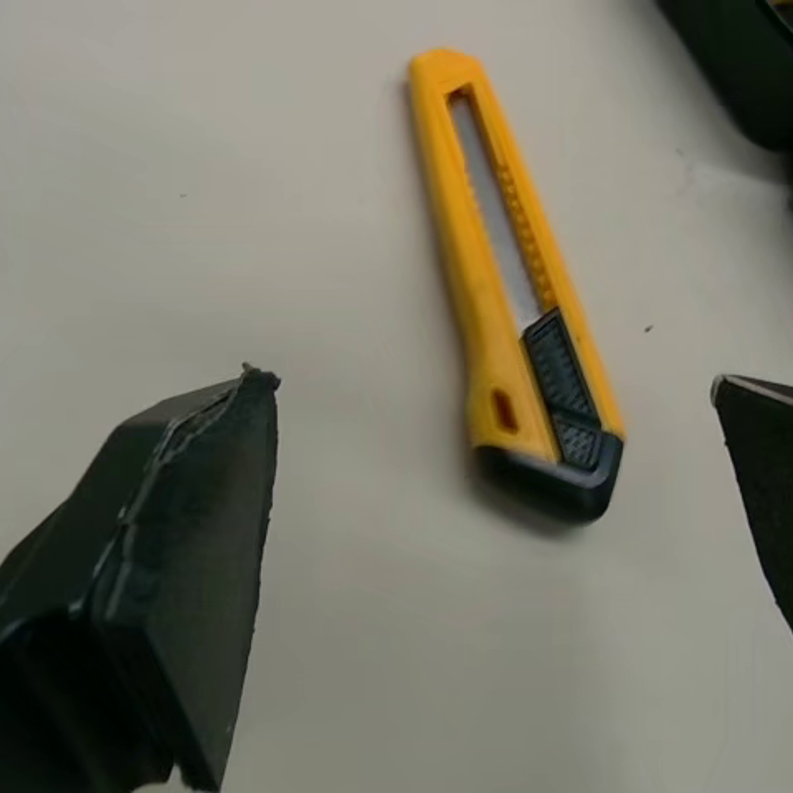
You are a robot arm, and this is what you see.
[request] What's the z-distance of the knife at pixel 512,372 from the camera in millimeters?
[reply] 141 millimeters
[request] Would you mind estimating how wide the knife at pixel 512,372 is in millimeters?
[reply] 30 millimeters
